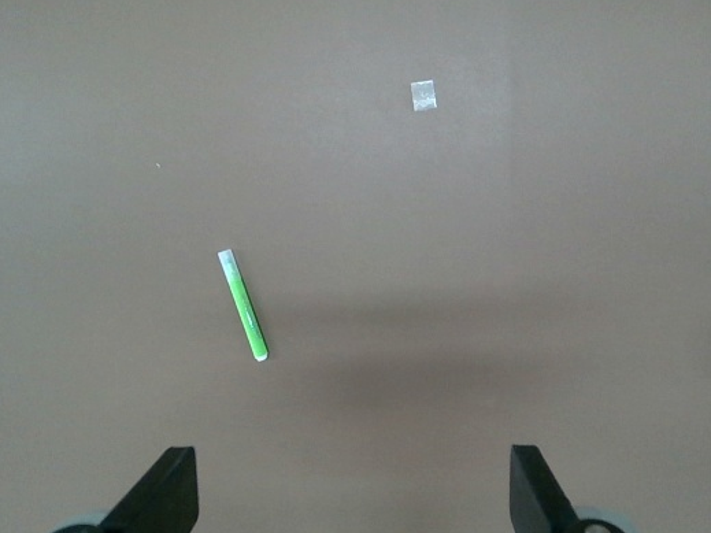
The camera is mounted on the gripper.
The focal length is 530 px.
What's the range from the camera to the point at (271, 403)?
63.0 cm
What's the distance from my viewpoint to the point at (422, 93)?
54.6 cm
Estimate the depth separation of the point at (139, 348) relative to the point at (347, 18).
9.5 cm
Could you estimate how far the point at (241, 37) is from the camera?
55.6 cm
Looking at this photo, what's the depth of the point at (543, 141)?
54.2 cm
